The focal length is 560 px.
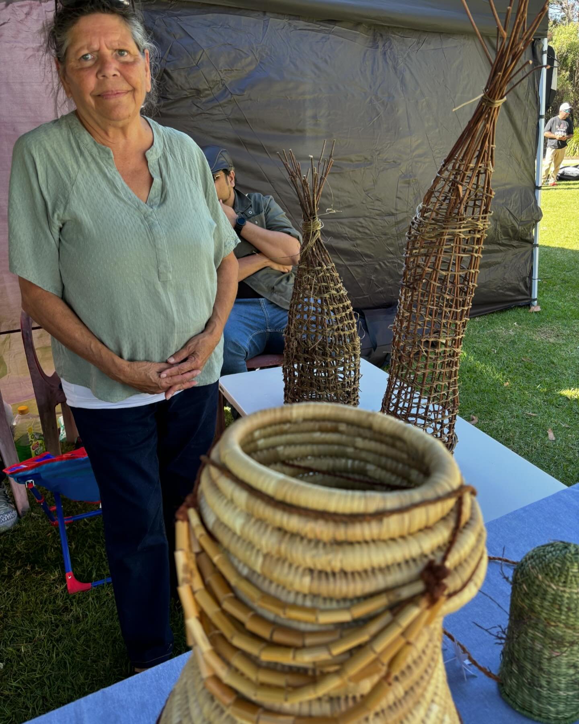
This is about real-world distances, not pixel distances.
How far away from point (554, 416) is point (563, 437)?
257 millimetres

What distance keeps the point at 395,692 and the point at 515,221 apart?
16.4 feet

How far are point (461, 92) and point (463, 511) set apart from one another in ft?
15.1

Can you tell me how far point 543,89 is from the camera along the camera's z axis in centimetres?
457

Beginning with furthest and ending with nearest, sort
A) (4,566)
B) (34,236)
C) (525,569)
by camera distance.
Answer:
(4,566) → (34,236) → (525,569)

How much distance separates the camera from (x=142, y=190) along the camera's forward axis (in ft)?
4.47

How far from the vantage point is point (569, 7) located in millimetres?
20000

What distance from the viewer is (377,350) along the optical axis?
377cm

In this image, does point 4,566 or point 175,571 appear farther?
point 4,566

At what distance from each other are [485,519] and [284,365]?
83 cm

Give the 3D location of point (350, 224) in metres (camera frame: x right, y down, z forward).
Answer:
(0.46, -1.05, 4.23)

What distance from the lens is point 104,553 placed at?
2449 millimetres

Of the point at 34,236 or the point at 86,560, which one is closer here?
the point at 34,236

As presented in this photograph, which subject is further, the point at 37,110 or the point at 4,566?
the point at 37,110

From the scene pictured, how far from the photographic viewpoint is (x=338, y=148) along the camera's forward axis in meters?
4.00

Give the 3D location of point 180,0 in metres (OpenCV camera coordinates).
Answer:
(-0.63, -2.10, 3.22)

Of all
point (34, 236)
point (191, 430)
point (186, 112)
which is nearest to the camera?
point (34, 236)

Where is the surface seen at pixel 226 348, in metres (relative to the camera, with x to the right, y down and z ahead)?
(-0.33, -0.07, 2.91)

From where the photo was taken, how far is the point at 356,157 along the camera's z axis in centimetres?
409

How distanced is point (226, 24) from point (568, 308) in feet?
13.1

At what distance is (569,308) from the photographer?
5.39m

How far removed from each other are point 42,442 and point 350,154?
2.84m

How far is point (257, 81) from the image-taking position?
3566mm
